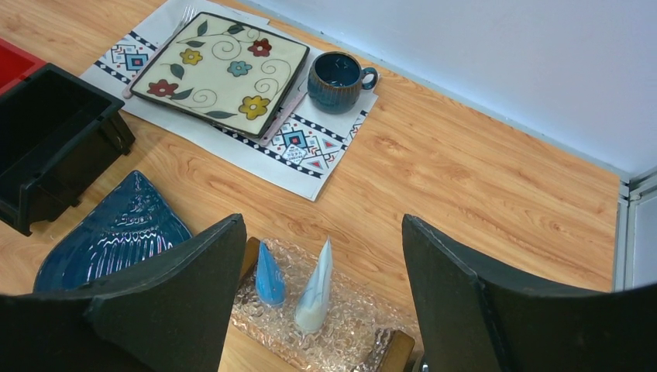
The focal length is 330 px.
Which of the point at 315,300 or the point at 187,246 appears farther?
the point at 315,300

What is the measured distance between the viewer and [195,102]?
495 mm

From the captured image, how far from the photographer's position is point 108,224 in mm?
386

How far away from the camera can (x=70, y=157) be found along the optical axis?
0.375 m

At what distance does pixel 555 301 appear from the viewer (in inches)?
1.97

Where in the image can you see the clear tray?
[349, 326]

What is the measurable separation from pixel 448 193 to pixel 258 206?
27.5 cm

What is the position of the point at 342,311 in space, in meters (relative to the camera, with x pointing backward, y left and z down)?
(-0.391, -0.020, 0.150)

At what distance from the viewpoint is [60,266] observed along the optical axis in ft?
1.169

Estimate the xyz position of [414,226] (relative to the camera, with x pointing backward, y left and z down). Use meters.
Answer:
(-0.131, -0.035, 0.017)

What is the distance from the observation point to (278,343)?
364 mm

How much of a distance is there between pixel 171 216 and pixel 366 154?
281mm

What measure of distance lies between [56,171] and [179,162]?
0.137 m

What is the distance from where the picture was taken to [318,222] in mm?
444

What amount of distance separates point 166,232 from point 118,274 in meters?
0.334

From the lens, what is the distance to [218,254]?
0.113 metres

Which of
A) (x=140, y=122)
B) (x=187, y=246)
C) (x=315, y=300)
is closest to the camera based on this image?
(x=187, y=246)

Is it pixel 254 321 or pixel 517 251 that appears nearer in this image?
pixel 254 321
